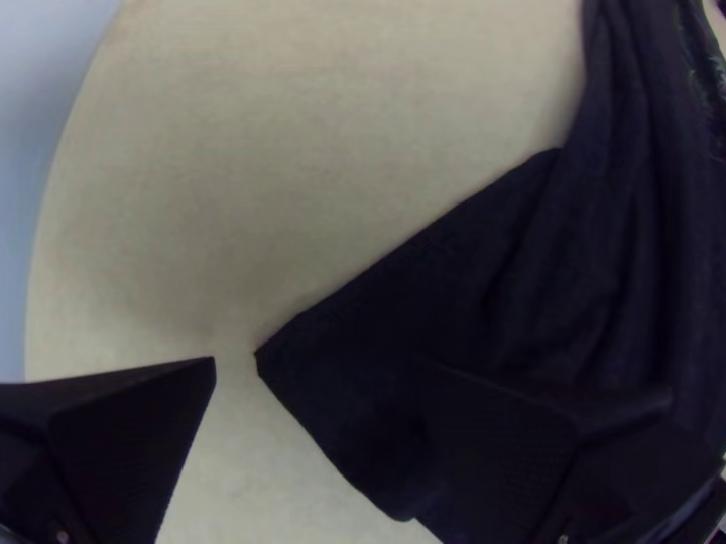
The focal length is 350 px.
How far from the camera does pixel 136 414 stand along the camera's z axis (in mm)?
56

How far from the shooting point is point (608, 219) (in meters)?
0.12

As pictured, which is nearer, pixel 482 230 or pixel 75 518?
pixel 75 518

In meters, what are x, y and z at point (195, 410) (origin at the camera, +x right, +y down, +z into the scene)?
(-0.047, 0.040, 0.086)

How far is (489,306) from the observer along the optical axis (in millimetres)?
124

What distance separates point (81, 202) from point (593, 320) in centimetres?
24.4

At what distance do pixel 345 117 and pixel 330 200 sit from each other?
0.04m

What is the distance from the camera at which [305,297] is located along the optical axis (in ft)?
0.42

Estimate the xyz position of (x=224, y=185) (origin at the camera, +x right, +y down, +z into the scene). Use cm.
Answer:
(-5.6, -3.6, 13.1)

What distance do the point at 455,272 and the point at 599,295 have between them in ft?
0.21

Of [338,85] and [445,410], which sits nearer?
[445,410]

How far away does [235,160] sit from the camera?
0.13m

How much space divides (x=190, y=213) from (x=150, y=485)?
107 millimetres

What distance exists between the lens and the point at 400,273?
128 mm

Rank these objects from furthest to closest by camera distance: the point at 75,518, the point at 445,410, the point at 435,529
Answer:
the point at 435,529 → the point at 445,410 → the point at 75,518

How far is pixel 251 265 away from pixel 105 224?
80 mm

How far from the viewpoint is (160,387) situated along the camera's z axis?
0.219 ft

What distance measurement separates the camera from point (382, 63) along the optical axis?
132mm

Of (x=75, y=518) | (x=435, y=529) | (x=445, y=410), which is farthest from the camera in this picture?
(x=435, y=529)

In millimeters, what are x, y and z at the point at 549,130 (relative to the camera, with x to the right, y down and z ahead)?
(85, -62, 131)

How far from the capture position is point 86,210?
131mm

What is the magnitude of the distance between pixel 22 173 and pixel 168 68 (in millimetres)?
123
